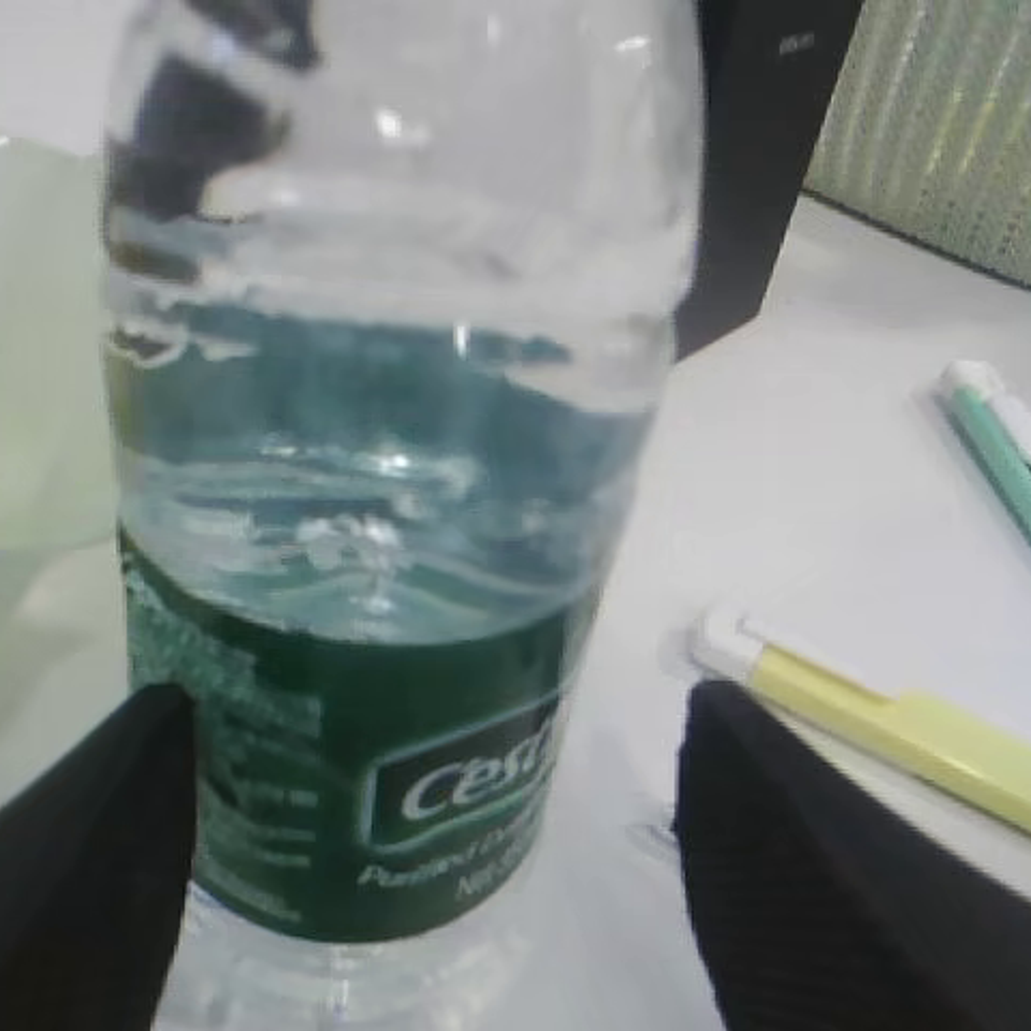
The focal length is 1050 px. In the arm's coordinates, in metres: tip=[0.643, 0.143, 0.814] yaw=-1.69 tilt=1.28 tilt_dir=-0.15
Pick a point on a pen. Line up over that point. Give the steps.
Pen: pixel (918, 731)
Where the gripper would land: (405, 921)
Offset right in the picture ~ 0.082 m
Offset up in the picture ~ 0.036 m
Picture right, in the arm's axes = (cos(yaw), sin(yaw)) = (cos(-1.69), sin(-1.69)) = (-0.119, -0.993)
Picture up, in the arm's axes = (-sin(yaw), cos(yaw)) = (0.993, -0.119)
Move = offset right * picture right + offset up * picture up = 0.082 * (-0.119, -0.993) + 0.036 * (0.993, -0.119) = (0.026, -0.086) m
Target = tip + move = (0.643, 0.143) + (0.026, -0.086) = (0.669, 0.057) m
Distance to move = sqrt(0.026**2 + (-0.086)**2) = 0.090 m
Lined up to begin with (within 0.02 m)? 0.090 >= 0.02, so no
